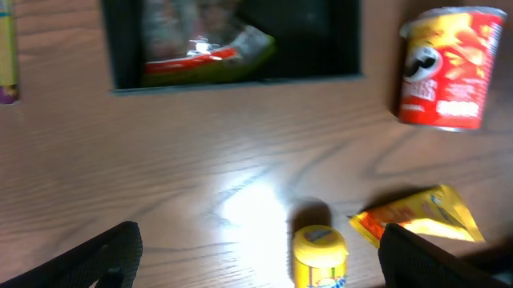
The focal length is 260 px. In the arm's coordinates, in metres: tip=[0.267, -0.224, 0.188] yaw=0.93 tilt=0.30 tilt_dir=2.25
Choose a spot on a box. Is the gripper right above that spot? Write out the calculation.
Box: pixel (313, 26)
Going straight down, the gripper lands at: (243, 146)
Offset right in the image ≈ 0.071 m
Offset up in the image ≈ 0.127 m
Image right, in the arm's axes = (cos(yaw), sin(yaw)) = (cos(0.93), sin(0.93)) = (0.598, 0.802)
Image up, in the arm's axes = (-sin(yaw), cos(yaw)) = (-0.802, 0.598)
Move = offset right × image right + offset up × image up = 0.071 × (0.598, 0.802) + 0.127 × (-0.802, 0.598) = (-0.059, 0.133) m
Target = tip + move = (0.267, -0.224) + (-0.059, 0.133) = (0.208, -0.091) m
Distance to move = √((-0.059)² + 0.133²) = 0.145 m
Lined up (within 0.02 m)? 0.145 ≥ 0.02, so no
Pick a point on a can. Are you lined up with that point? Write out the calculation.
Can: pixel (453, 35)
Going straight down, the gripper lands at: (243, 146)
Offset right in the image ≈ 0.174 m
Offset up in the image ≈ 0.106 m
Image right, in the arm's axes = (cos(yaw), sin(yaw)) = (cos(0.93), sin(0.93)) = (0.598, 0.802)
Image up, in the arm's axes = (-sin(yaw), cos(yaw)) = (-0.802, 0.598)
Move = offset right × image right + offset up × image up = 0.174 × (0.598, 0.802) + 0.106 × (-0.802, 0.598) = (0.019, 0.203) m
Target = tip + move = (0.267, -0.224) + (0.019, 0.203) = (0.286, -0.021) m
Distance to move = √(0.019² + 0.203²) = 0.204 m
Lined up (within 0.02 m)? 0.204 ≥ 0.02, so no
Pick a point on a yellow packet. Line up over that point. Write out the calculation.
Yellow packet: pixel (431, 213)
Going straight down, the gripper lands at: (243, 146)
Offset right in the image ≈ 0.205 m
Offset up in the image ≈ -0.069 m
Image right, in the arm's axes = (cos(yaw), sin(yaw)) = (cos(0.93), sin(0.93)) = (0.598, 0.802)
Image up, in the arm's axes = (-sin(yaw), cos(yaw)) = (-0.802, 0.598)
Move = offset right × image right + offset up × image up = 0.205 × (0.598, 0.802) + (-0.069) × (-0.802, 0.598) = (0.178, 0.123) m
Target = tip + move = (0.267, -0.224) + (0.178, 0.123) = (0.445, -0.101) m
Distance to move = √(0.178² + 0.123²) = 0.216 m
Lined up before the move (within 0.02 m)? 0.216 ≥ 0.02, so no
